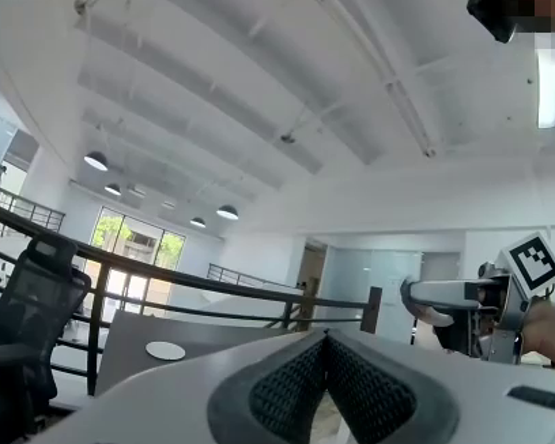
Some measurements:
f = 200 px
Question: Determine the distance from the surface at (446, 224) to the surface at (308, 76). Give it in m. Format: JSON
Answer: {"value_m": 2.93}

Question: Quick one: depth of the surface at (446, 224), in m? Format: JSON
Answer: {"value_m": 2.29}

Question: Determine whether the surface at (298, 49) is located at a distance greater than 1 m from the camera. Format: JSON
Answer: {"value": true}

